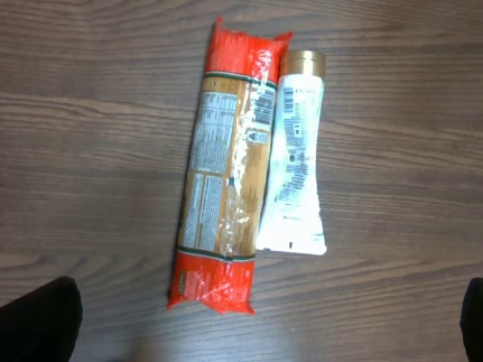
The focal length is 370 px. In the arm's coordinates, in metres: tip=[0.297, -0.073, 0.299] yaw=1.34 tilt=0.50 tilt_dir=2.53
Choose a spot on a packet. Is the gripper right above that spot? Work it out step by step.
Packet: pixel (225, 181)
Going straight down, the gripper lands at: (209, 206)
Offset right in the image ≈ 0.016 m
Offset up in the image ≈ 0.025 m
Image right, in the arm's axes = (cos(yaw), sin(yaw)) = (cos(1.34), sin(1.34)) = (0.229, 0.973)
Image up, in the arm's axes = (-sin(yaw), cos(yaw)) = (-0.973, 0.229)
Move = offset right × image right + offset up × image up = 0.016 × (0.229, 0.973) + 0.025 × (-0.973, 0.229) = (-0.021, 0.021) m
New position = tip + move = (0.297, -0.073) + (-0.021, 0.021) = (0.276, -0.052) m
Distance to move = √((-0.021)² + 0.021²) = 0.030 m
Lined up (within 0.02 m)? 0.030 ≥ 0.02, so no
